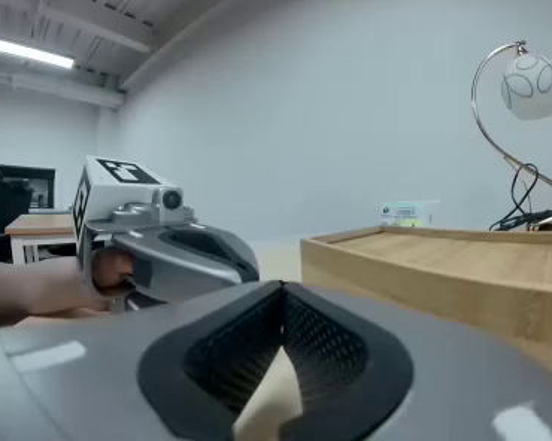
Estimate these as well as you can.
Input: Ranking the spot at pixel <154, 57> and the spot at pixel <378, 60> by distance from the camera, which comes out farther?
Output: It would be the spot at pixel <154, 57>.
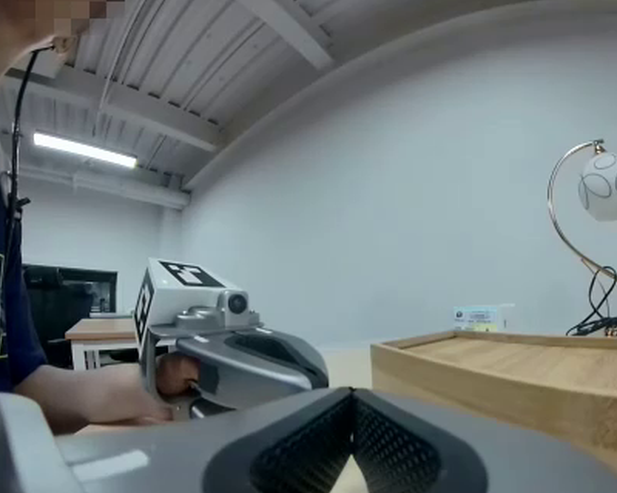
Input: Ranking the spot at pixel <451, 270> and the spot at pixel <225, 259> by distance from the camera, which comes out farther?
Output: It would be the spot at pixel <225, 259>.
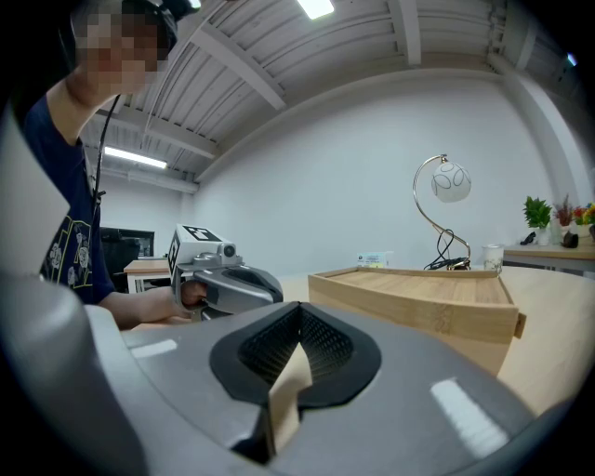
Input: Ranking the spot at pixel <295, 166> and the spot at pixel <244, 289> by distance from the camera, which comes out farther?
Output: It would be the spot at pixel <295, 166>.
